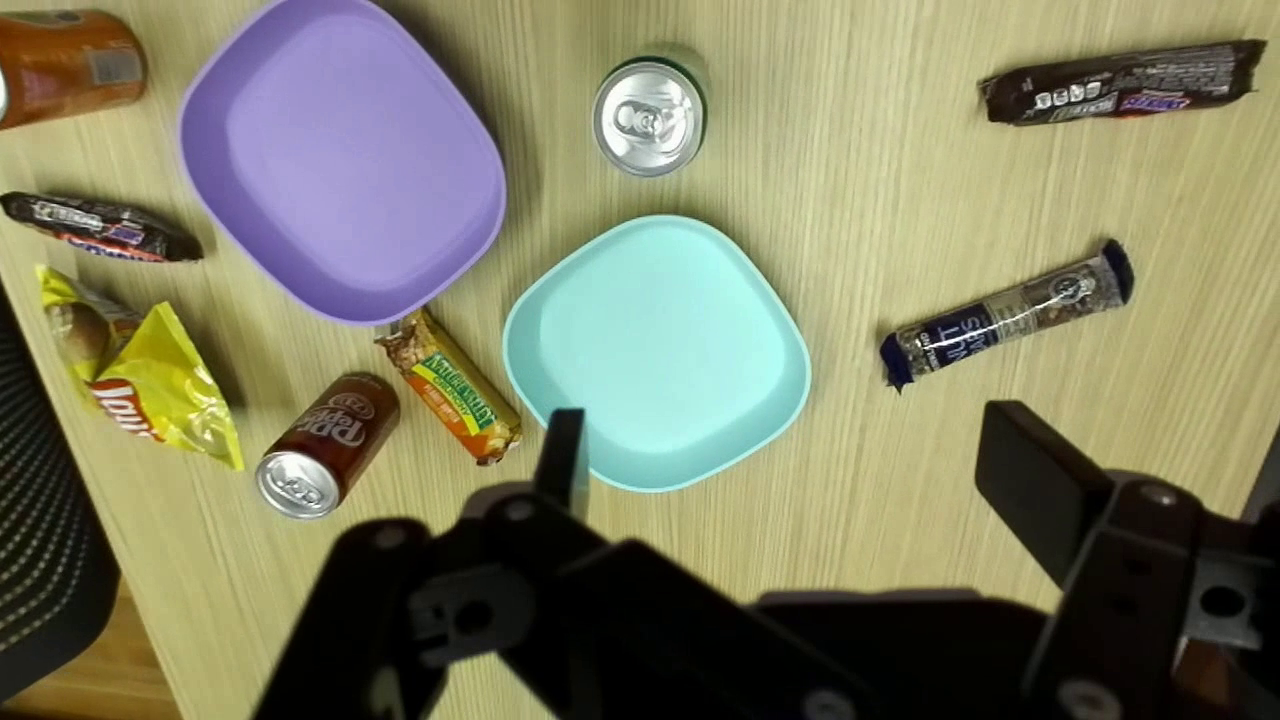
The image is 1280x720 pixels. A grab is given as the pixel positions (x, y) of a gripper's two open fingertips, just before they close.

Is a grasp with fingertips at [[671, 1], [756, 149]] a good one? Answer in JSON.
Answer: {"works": false, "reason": "slips"}

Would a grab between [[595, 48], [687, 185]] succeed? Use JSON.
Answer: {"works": true}

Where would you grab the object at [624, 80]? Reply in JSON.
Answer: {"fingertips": [[587, 73], [719, 146]]}

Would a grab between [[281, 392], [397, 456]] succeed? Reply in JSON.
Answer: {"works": false, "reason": "slips"}

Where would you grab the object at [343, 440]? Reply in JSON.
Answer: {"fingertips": [[271, 423], [368, 491]]}

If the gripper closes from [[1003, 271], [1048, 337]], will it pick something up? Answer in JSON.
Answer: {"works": true}

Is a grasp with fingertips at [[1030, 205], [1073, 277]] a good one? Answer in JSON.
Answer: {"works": false, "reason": "finger_hits_object"}

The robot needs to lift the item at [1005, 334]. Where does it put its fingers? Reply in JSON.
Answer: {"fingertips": [[988, 281], [1009, 345]]}

